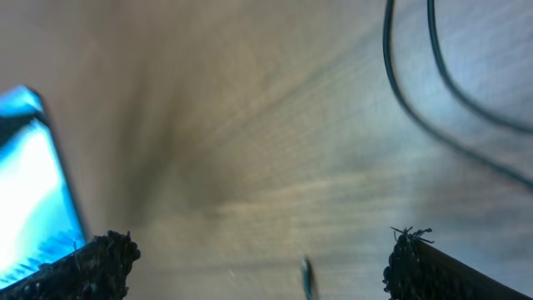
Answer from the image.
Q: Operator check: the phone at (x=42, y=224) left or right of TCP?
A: left
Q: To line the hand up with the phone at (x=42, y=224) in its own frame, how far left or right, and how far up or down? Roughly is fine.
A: 15 centimeters to the left and 5 centimeters down
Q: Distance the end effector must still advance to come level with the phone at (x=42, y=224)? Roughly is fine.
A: 7 centimeters
